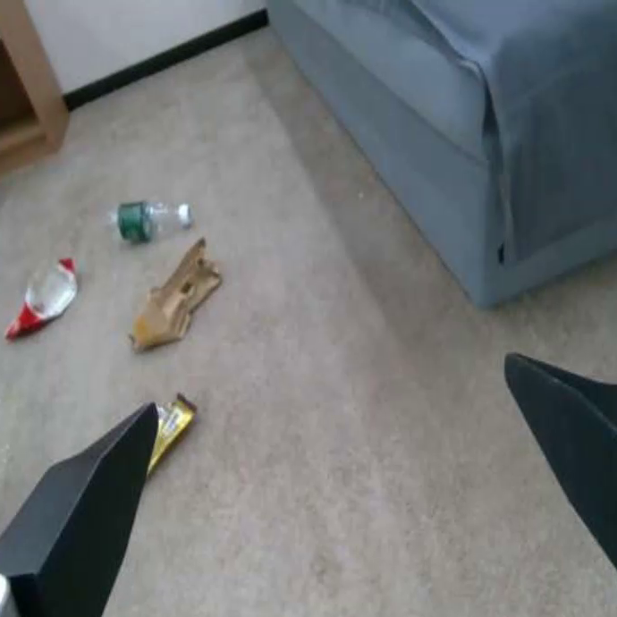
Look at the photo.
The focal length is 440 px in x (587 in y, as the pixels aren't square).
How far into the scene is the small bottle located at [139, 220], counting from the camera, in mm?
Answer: 895
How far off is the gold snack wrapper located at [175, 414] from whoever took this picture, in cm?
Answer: 59.9
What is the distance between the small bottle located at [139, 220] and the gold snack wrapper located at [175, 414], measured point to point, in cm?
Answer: 41.7
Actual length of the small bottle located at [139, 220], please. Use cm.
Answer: 15.2
